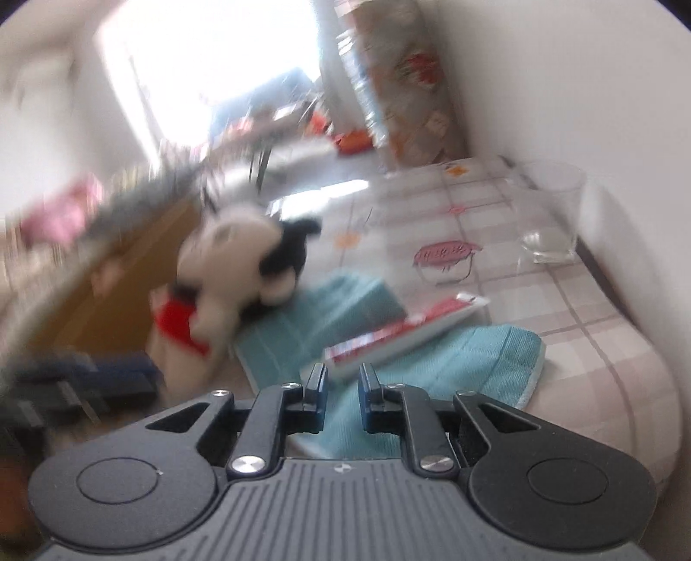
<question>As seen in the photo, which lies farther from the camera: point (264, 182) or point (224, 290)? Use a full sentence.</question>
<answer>Checking point (264, 182) against point (224, 290), the farther from the camera turns out to be point (264, 182).</answer>
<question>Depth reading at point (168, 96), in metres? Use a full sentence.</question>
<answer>Looking through the camera, point (168, 96) is about 2.75 m away.</answer>
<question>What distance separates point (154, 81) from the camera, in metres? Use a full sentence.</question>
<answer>The range from the camera to point (154, 81) is 2.52 m.</answer>
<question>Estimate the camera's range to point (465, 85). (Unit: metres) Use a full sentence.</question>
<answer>Point (465, 85) appears at a camera distance of 0.55 m.</answer>
